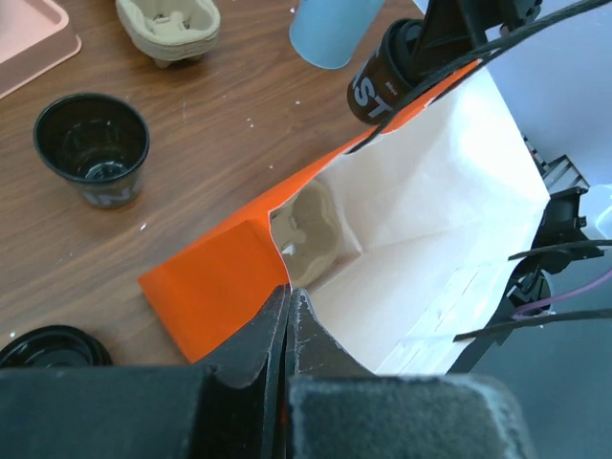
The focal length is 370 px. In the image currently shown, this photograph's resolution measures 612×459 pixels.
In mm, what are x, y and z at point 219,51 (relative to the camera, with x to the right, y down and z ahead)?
(-130, -254, 519)

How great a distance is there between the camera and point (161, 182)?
0.43 metres

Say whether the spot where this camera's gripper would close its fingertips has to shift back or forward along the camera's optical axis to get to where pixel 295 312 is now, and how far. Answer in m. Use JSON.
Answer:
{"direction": "back", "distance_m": 0.036}

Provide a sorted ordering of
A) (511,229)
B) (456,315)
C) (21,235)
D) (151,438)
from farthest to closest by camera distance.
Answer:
(21,235) > (511,229) > (456,315) > (151,438)

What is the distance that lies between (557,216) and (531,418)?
271mm

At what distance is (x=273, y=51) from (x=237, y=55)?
0.06 meters

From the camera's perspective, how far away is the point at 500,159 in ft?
0.94

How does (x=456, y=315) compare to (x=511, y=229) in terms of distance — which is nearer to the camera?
(x=456, y=315)

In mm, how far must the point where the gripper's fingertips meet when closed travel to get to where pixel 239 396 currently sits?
106

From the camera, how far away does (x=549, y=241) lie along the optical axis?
45.1cm

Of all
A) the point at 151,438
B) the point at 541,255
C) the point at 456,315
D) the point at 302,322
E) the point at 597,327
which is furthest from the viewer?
the point at 597,327

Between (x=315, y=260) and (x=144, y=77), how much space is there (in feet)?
1.03

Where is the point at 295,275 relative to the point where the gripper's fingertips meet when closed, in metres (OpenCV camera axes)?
(-0.011, 0.025, 0.282)

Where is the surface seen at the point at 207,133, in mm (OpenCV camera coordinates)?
(-132, -126, 471)

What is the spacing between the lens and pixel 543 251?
0.45 m

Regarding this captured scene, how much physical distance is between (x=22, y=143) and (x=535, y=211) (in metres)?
0.50

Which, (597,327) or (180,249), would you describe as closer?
(180,249)

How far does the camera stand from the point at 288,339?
0.09 m

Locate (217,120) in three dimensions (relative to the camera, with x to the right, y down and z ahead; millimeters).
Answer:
(-123, -145, 482)

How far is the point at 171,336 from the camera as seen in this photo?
377 millimetres

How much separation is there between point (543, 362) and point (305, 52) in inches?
22.66

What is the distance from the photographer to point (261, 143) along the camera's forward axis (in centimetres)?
49.4

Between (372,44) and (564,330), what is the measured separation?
55.6cm

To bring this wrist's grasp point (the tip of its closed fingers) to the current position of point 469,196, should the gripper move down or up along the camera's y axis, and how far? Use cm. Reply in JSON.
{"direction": "up", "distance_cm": 5.4}

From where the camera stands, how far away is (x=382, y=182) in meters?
0.36

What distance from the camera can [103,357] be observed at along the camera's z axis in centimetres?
32.4

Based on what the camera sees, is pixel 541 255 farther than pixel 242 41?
No
